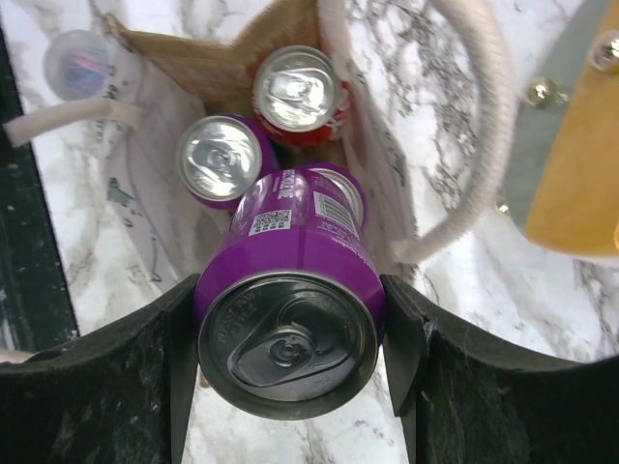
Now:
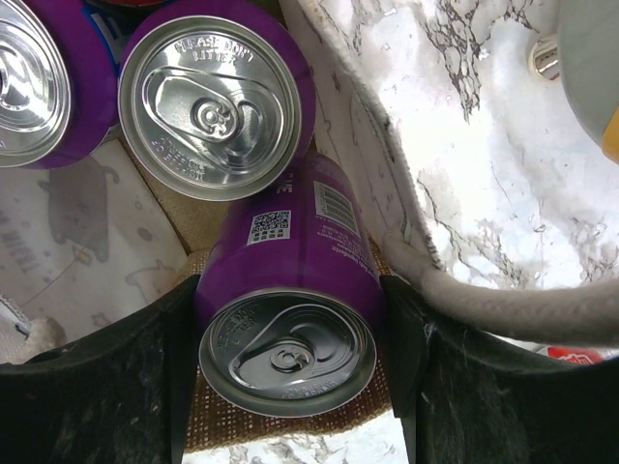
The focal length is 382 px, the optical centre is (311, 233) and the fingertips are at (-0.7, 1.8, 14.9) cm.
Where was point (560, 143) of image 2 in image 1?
[524, 261]
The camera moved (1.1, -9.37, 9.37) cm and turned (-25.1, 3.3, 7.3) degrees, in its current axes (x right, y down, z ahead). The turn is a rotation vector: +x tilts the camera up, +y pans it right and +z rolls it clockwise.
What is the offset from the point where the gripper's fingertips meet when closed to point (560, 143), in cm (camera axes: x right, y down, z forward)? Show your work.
Match in image 1: (524, 261)
Lens distortion: small
Without the rotation = (524, 261) rotated by (25.1, -3.3, -7.3) degrees = (503, 61)
Parallax in y = 61 − 143 = -82 px
Pixels from centre = 61 − 233 = -172 px
Depth = (focal length × move down − pixels from centre × move ahead) / parallax = (382 × (-9.37) − (-172) × 9.37) / (-82) = (-3579.34 − (-1611.64)) / (-82) = -1967.7 / (-82) = 24.0 cm
Right of the camera ≈ 15.9 cm
Down from the camera ≈ -5.7 cm
From the fingertips = (right, down, depth) − fingertips = (15.9, -5.7, 24.0) − (-0.7, 1.8, 14.9) = (16.6, -7.5, 9.1) cm
Between the fingers? no
